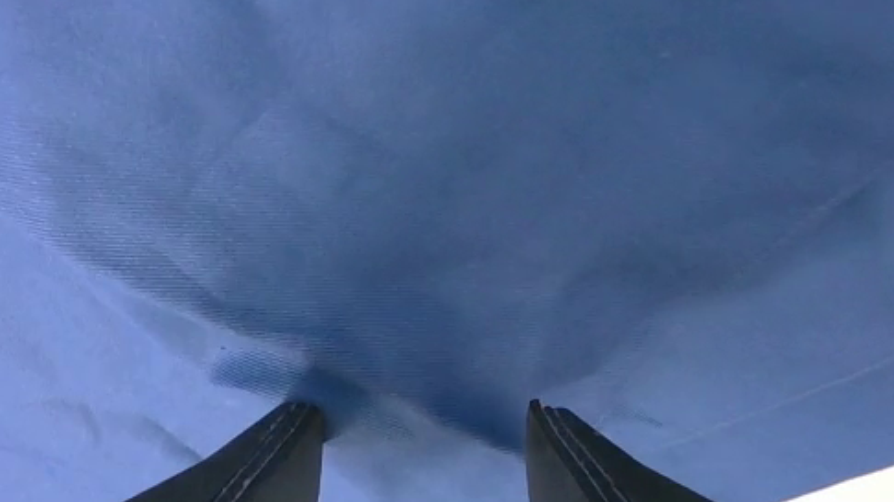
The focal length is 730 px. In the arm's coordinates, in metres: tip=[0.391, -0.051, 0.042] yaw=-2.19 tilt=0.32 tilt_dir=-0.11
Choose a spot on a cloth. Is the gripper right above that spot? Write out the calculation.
Cloth: at (427, 122)
Going straight down, the gripper lands at: (427, 339)
Offset right in the image ≈ -0.001 m
Offset up in the image ≈ 0.052 m
Image right, in the arm's axes = (cos(yaw), sin(yaw)) = (cos(-2.19), sin(-2.19)) = (-0.580, -0.814)
Image up, in the arm's axes = (-sin(yaw), cos(yaw)) = (0.814, -0.580)
Move = offset right × image right + offset up × image up = -0.001 × (-0.580, -0.814) + 0.052 × (0.814, -0.580) = (0.043, -0.029) m
Target = tip + move = (0.391, -0.051) + (0.043, -0.029) = (0.434, -0.080) m
Distance to move = √(0.043² + (-0.029)²) = 0.052 m
Lined up (within 0.02 m)? 0.052 ≥ 0.02, so no
